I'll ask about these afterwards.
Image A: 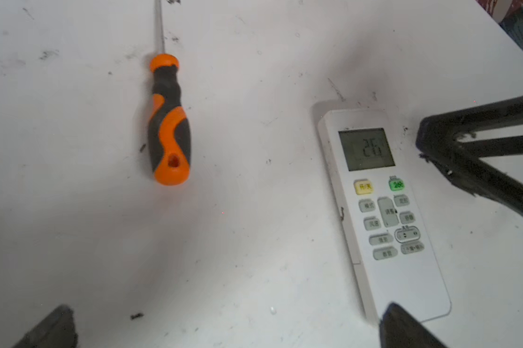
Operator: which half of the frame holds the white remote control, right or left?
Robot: Right
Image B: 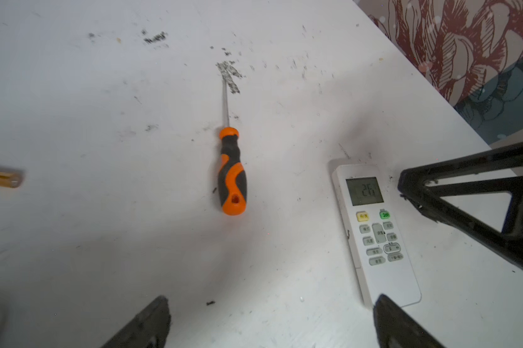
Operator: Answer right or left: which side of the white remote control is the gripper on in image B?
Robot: Left
